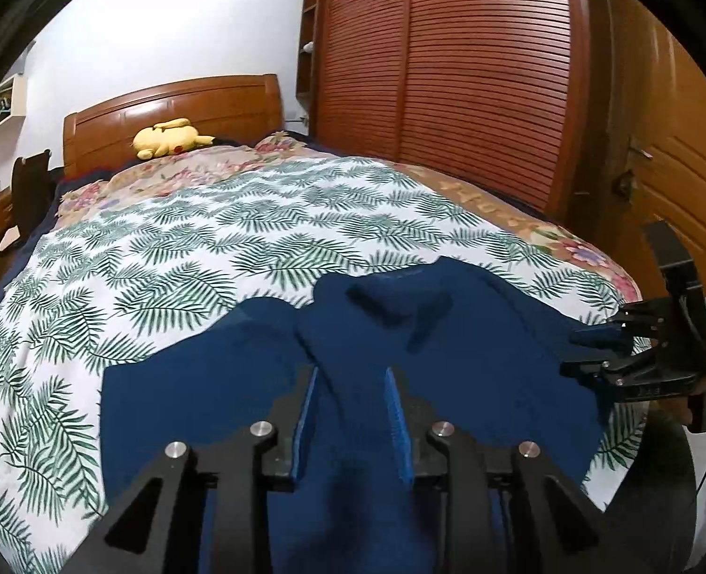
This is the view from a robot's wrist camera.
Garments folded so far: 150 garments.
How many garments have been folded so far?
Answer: A total of 150 garments have been folded so far.
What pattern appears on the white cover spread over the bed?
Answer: Green palm leaves
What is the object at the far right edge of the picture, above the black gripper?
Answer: It is a brown wooden door.
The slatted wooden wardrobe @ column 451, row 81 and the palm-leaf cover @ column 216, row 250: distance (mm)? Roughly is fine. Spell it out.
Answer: Nine hundred thirty-two millimetres.
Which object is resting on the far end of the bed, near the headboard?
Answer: A yellow plush toy is resting on the bed near the headboard.
